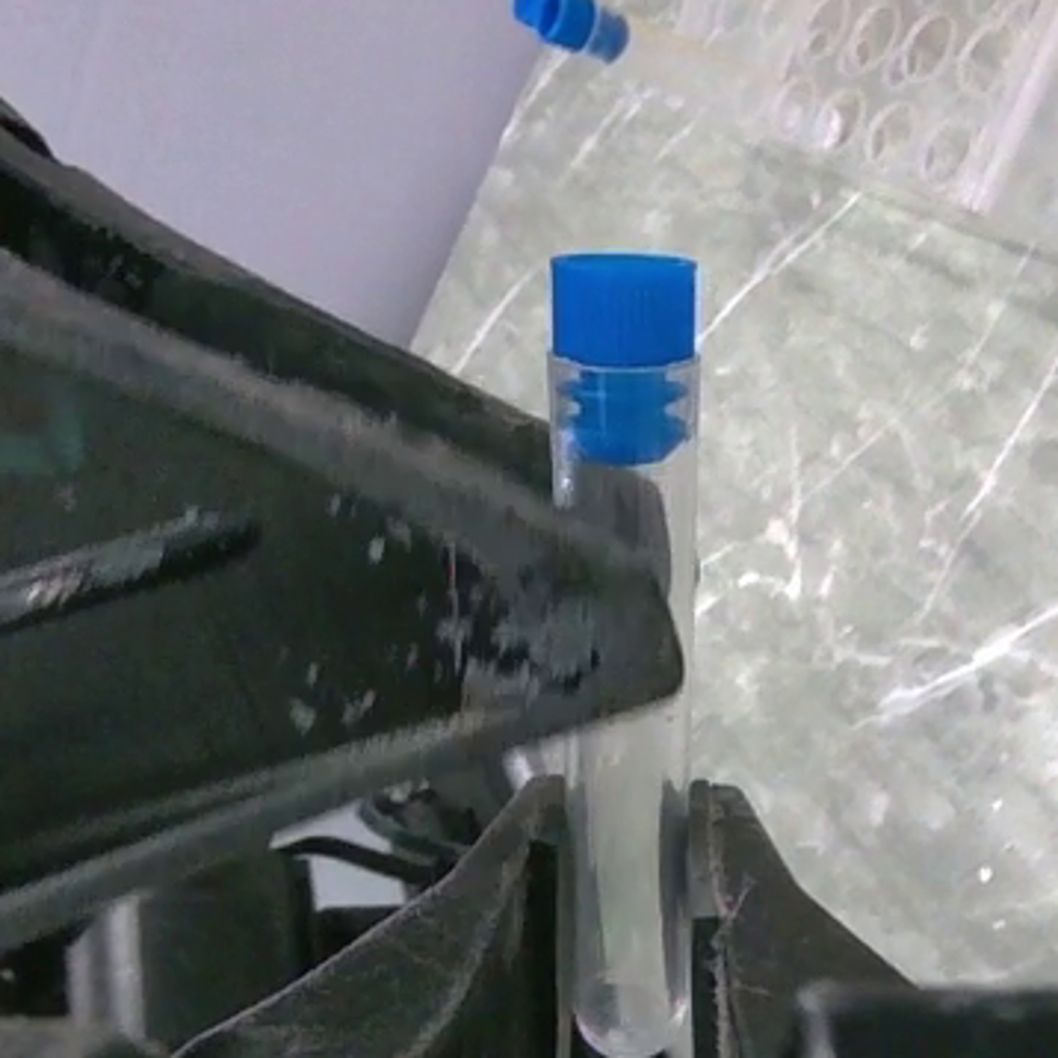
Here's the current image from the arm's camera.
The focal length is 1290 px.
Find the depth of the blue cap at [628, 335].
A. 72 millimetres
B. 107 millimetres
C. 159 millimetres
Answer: B
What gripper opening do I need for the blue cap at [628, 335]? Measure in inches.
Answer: 0.4 inches
